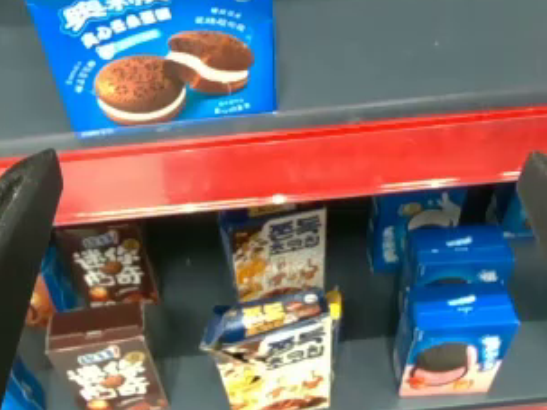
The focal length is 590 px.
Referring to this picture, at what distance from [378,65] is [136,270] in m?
0.426

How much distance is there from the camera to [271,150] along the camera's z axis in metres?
0.308

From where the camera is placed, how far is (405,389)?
63.1 centimetres

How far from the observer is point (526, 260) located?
74.4 centimetres

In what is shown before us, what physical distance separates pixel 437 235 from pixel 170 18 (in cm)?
42.7

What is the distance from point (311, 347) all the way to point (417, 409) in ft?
0.523

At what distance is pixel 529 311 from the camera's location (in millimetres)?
701

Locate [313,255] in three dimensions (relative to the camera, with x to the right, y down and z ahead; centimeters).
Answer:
(4.1, 5.5, 65.7)

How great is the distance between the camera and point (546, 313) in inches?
27.52

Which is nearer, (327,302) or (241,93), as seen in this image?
(241,93)

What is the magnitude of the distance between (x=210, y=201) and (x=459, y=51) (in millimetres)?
167

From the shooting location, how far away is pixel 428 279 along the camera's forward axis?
0.601 meters

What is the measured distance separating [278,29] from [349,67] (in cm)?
5.9

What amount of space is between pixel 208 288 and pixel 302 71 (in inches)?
18.07

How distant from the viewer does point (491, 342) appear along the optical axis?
0.569 m

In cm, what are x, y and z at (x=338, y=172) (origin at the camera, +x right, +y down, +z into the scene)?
(3.3, -1.7, 31.8)

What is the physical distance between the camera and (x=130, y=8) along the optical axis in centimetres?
25.8

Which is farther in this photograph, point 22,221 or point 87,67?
point 87,67

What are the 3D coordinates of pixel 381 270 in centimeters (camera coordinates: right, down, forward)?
(12.9, 7.9, 73.8)

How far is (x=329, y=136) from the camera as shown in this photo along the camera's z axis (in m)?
0.308

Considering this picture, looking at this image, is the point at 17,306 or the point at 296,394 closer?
the point at 17,306

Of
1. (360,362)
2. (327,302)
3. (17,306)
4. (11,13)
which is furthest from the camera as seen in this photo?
(360,362)

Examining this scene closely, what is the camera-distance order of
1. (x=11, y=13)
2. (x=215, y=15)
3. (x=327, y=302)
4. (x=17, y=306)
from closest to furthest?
1. (x=17, y=306)
2. (x=215, y=15)
3. (x=11, y=13)
4. (x=327, y=302)
